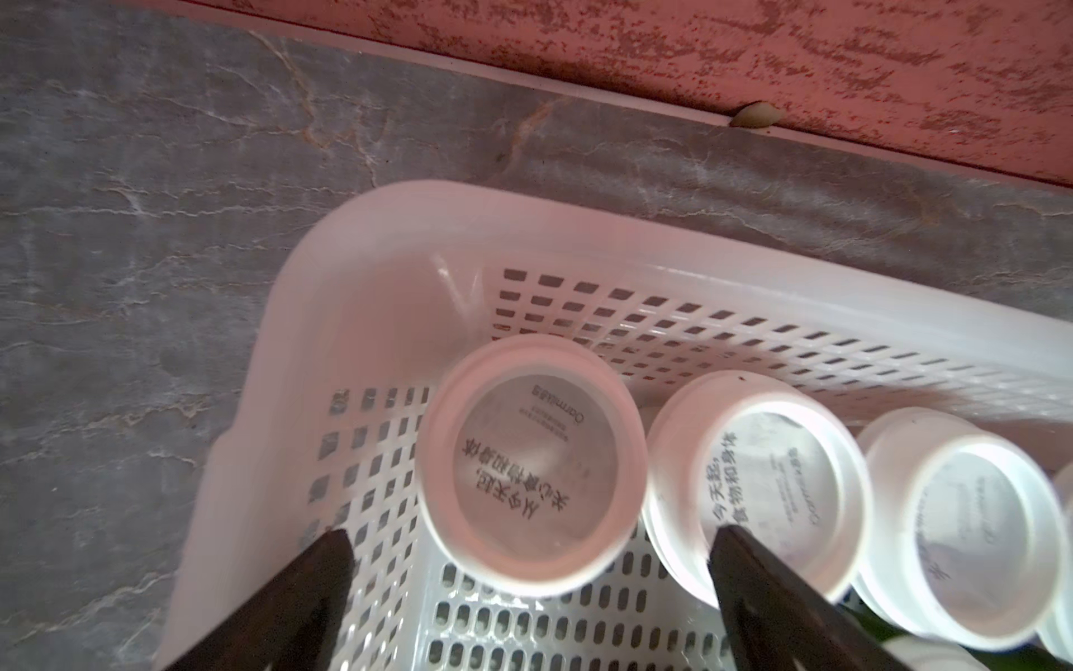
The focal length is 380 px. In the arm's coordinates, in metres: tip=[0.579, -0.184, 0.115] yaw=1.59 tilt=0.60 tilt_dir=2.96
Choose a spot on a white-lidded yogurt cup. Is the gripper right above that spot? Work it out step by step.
White-lidded yogurt cup: at (754, 457)
Going straight down, the gripper lands at: (507, 463)
Error right in the picture: about 0.074 m
Error up in the picture: about 0.016 m
Picture right, in the arm's axes = (cos(yaw), sin(yaw)) = (cos(1.59), sin(1.59)) = (-0.019, 1.000)
Picture up, in the arm's axes = (-sin(yaw), cos(yaw)) = (-1.000, -0.019)
Move = error right * picture right + error up * picture up = 0.074 * (-0.019, 1.000) + 0.016 * (-1.000, -0.019) = (-0.017, 0.074) m
New position = tip + move = (0.579, -0.184) + (-0.017, 0.074) = (0.562, -0.110) m
Length of the move = sqrt((-0.017)^2 + 0.074^2) = 0.076 m
Lined up (within 0.02 m)? 0.076 >= 0.02, so no
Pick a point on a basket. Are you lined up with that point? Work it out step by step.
Basket: at (303, 459)
Going straight down, the gripper lands at: (507, 463)
Error right in the picture: about -0.055 m
Error up in the picture: about 0.022 m
Picture right, in the arm's axes = (cos(yaw), sin(yaw)) = (cos(1.59), sin(1.59)) = (-0.019, 1.000)
Picture up, in the arm's axes = (-sin(yaw), cos(yaw)) = (-1.000, -0.019)
Move = error right * picture right + error up * picture up = -0.055 * (-0.019, 1.000) + 0.022 * (-1.000, -0.019) = (-0.021, -0.055) m
New position = tip + move = (0.579, -0.184) + (-0.021, -0.055) = (0.558, -0.239) m
Length of the move = sqrt((-0.021)^2 + (-0.055)^2) = 0.059 m
Lined up (within 0.02 m)? 0.059 >= 0.02, so no
